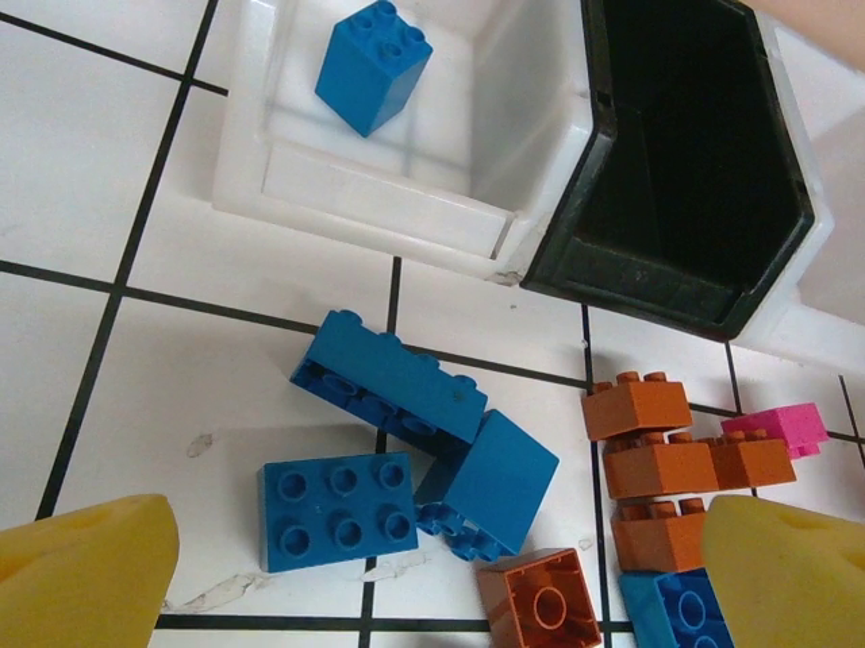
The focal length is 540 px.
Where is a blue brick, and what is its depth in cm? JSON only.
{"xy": [338, 509], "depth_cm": 16.7}
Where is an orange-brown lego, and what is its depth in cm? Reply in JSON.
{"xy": [535, 600], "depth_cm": 18.1}
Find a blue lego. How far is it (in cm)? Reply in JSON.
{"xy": [376, 57], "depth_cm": 21.7}
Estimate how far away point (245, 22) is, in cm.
15.6
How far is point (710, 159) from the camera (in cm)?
28.4
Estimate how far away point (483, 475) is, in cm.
17.8
